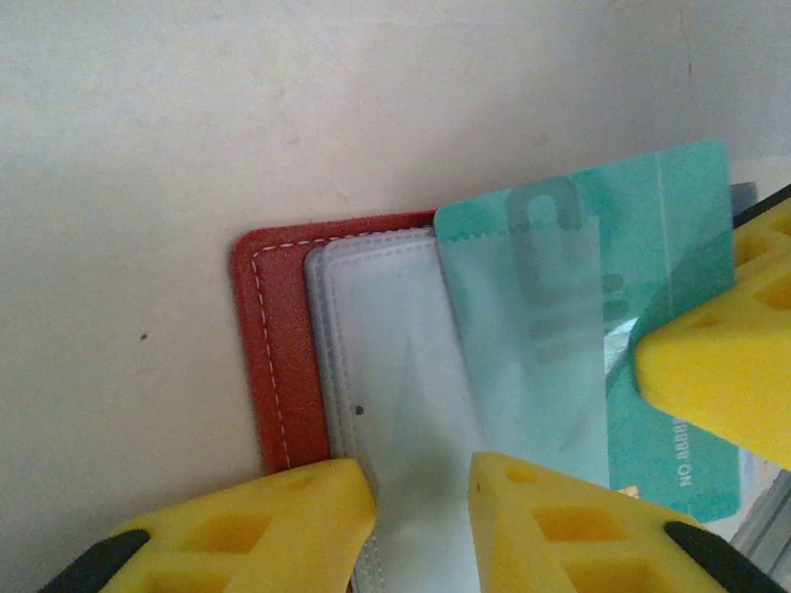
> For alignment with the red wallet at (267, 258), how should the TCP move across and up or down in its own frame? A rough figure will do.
Left by 2 cm and up by 4 cm
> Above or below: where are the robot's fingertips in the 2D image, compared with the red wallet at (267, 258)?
Below
